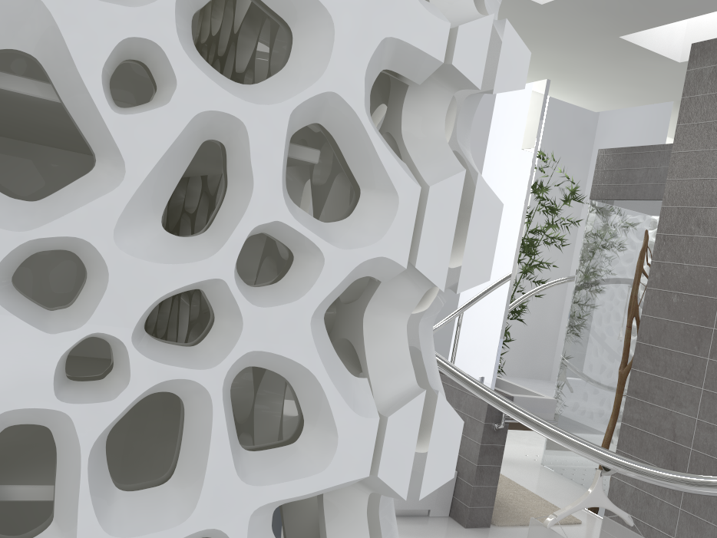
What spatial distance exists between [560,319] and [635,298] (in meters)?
8.02

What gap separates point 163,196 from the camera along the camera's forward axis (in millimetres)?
757

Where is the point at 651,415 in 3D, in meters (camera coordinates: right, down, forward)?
(1.37, 0.68, 3.20)

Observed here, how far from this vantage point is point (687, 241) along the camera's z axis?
316 cm

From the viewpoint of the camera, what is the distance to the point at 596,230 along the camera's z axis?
19.4ft

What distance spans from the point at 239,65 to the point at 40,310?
1263 mm

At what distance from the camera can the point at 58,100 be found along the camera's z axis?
2.62 ft

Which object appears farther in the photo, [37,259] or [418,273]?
[37,259]

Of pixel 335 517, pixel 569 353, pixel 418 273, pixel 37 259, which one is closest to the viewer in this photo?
pixel 418 273

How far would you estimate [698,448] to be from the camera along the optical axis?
297 centimetres

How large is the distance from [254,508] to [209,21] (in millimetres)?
1928

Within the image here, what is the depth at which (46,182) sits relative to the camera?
4.96ft

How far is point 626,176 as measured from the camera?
570cm

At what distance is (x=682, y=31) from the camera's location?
635cm

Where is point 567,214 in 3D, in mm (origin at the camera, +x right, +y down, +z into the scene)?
(3883, -1013, 12685)

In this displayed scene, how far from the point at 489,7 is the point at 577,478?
5.44 metres

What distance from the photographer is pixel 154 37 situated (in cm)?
70

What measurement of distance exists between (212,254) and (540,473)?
18.4 feet

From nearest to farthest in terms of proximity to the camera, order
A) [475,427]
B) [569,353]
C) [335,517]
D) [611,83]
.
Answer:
[335,517]
[475,427]
[569,353]
[611,83]

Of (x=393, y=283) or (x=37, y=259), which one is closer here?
(x=393, y=283)

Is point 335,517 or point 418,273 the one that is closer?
point 418,273

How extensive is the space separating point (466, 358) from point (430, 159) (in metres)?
3.77

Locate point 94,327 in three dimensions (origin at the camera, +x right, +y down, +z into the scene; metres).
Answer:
(-0.27, 0.06, 0.70)
